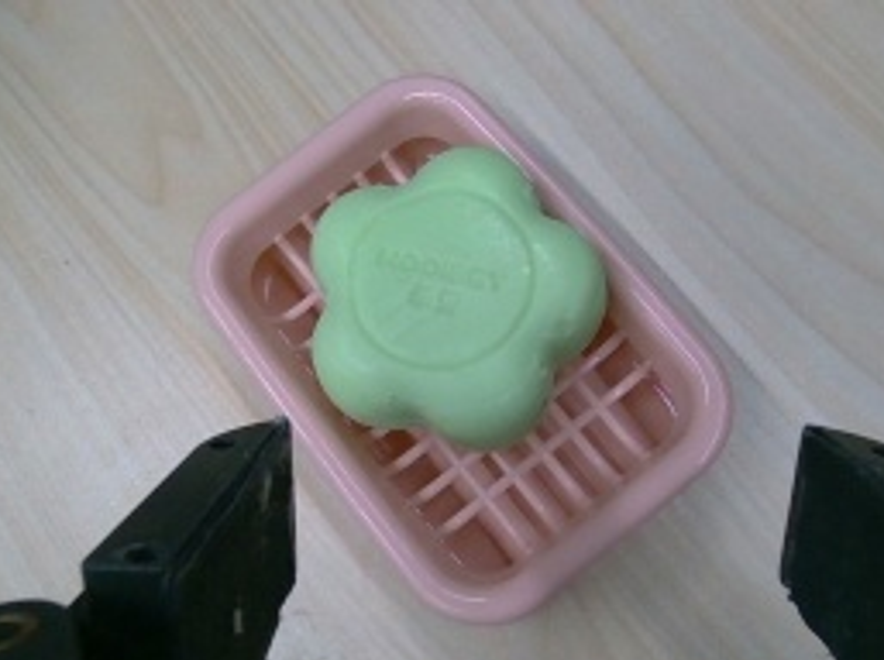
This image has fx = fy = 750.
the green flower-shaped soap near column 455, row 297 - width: 0.063 meters
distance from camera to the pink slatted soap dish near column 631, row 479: 0.168 meters
